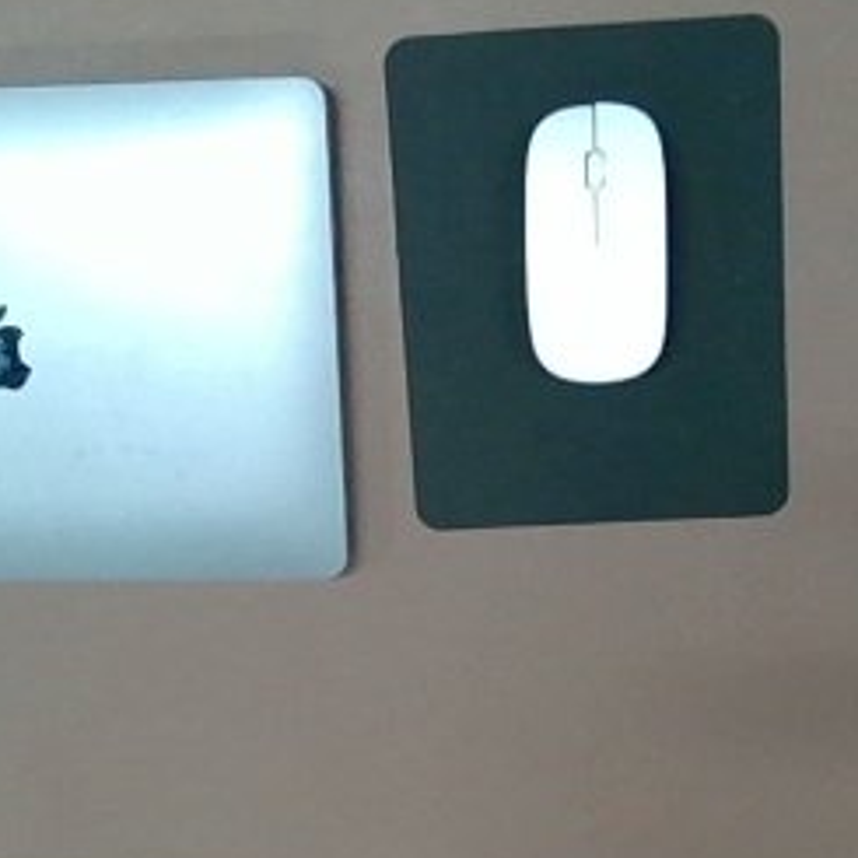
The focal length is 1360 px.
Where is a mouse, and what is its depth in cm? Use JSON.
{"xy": [597, 225], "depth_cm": 56.5}
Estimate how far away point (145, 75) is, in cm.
57.1
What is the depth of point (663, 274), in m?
0.57
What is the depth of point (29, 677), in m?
0.63
